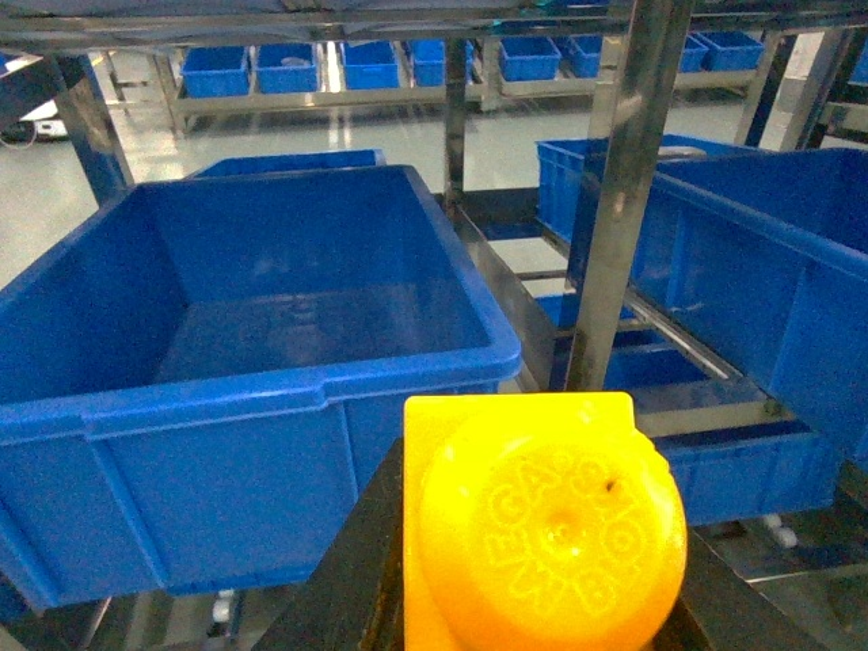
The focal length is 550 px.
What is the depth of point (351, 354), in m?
0.642
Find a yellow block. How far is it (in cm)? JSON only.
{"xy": [543, 530], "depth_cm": 6.2}
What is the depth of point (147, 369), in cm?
60.0
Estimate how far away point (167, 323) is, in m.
0.672
